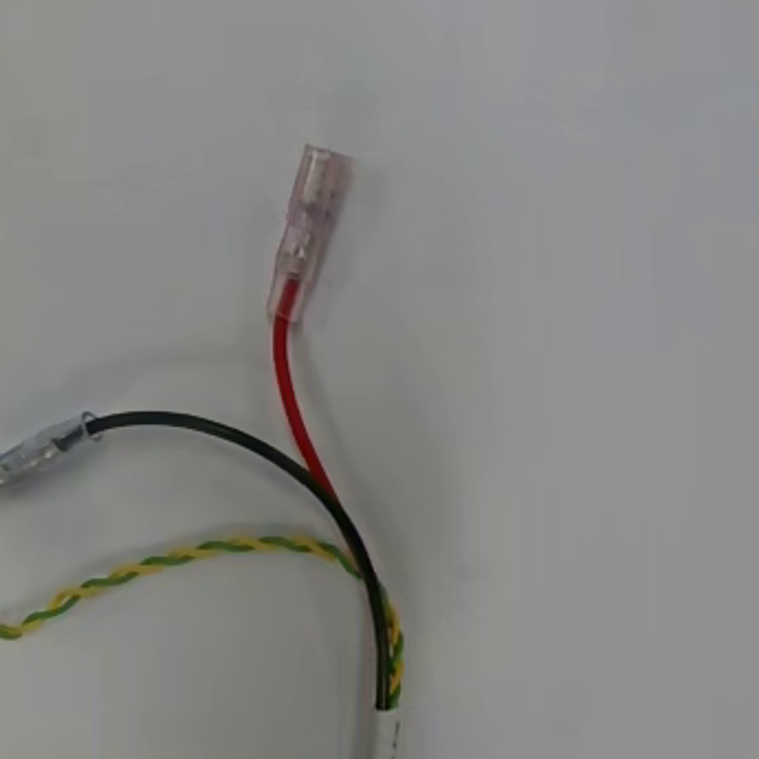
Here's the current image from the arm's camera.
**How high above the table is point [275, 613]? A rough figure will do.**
about 0 millimeters

